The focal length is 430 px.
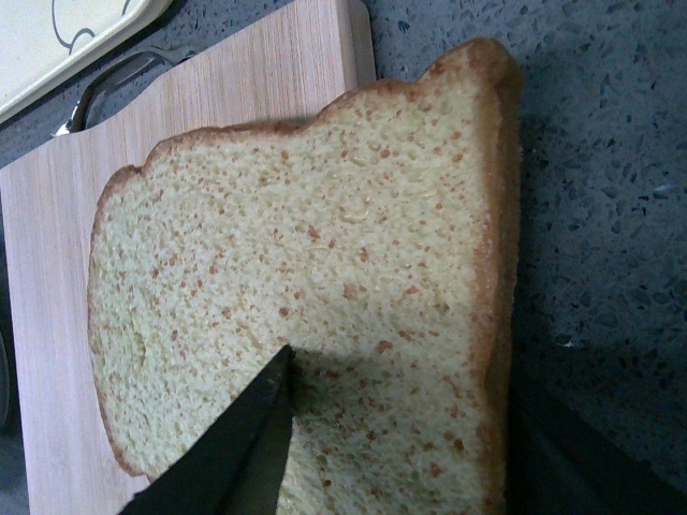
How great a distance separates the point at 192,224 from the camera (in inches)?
4.51

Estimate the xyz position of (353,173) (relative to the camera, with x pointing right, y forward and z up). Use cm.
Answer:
(0.2, 8.6, 1.8)

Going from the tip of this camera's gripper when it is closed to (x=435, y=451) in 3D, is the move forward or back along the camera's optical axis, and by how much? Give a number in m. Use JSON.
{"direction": "back", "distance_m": 0.023}

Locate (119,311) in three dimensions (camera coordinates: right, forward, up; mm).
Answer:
(-72, 137, -16)

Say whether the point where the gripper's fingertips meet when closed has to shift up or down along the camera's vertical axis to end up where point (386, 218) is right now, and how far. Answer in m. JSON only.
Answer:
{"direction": "up", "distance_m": 0.031}

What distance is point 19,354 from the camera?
0.235m

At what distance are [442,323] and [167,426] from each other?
9.3 centimetres

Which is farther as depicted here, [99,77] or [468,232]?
[99,77]

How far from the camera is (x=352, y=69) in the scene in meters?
0.110

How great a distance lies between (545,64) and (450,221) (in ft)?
0.162

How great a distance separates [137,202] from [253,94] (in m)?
0.048

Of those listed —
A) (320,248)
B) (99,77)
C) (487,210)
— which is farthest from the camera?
(99,77)

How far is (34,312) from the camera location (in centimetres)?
22.2

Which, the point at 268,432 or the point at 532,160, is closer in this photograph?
the point at 268,432

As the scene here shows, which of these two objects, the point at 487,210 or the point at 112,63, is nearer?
the point at 487,210

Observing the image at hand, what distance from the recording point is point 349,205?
86 millimetres

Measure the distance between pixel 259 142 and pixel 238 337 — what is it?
48 millimetres

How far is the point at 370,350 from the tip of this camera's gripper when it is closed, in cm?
1.6

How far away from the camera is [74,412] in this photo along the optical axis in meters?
0.202

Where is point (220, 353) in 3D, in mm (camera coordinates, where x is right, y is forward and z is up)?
(-32, 111, -24)

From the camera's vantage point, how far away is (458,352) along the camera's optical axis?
0.075 m

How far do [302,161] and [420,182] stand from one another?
0.094 feet

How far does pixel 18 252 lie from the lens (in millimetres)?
230

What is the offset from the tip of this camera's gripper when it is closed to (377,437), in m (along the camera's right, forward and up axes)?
(-0.001, -0.015, -0.012)

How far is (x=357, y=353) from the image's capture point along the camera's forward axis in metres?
0.087

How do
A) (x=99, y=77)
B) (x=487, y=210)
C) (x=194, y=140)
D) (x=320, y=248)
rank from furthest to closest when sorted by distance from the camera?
(x=99, y=77) → (x=194, y=140) → (x=320, y=248) → (x=487, y=210)
